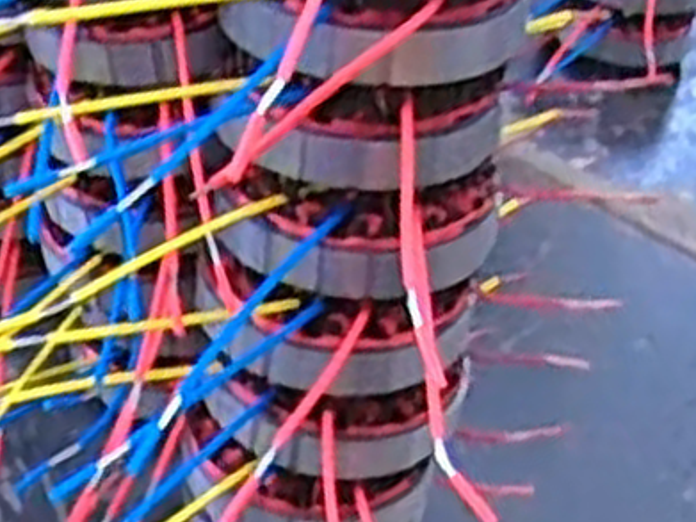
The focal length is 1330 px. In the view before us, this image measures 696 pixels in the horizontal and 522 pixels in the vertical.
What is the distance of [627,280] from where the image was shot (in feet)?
2.094

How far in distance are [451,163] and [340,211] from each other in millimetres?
35

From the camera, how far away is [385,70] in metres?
0.355

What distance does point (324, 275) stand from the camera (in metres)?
0.390

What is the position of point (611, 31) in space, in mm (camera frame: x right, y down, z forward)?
(153, -134, 785)

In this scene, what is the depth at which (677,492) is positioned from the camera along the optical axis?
53.0 centimetres

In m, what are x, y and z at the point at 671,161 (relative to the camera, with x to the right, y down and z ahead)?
(0.177, -0.055, 0.740)

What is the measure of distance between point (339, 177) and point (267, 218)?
0.028 meters

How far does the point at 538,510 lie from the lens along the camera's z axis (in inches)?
20.19

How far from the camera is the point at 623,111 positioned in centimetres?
77.3

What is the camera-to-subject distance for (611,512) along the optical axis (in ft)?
1.702

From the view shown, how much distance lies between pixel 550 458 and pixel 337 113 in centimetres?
21.6

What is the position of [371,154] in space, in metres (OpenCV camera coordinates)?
(0.006, -0.030, 0.367)

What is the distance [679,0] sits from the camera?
2.605 feet

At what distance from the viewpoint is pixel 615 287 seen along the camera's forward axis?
0.636 metres

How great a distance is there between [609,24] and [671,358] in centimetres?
25.5

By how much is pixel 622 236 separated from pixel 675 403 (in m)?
0.114
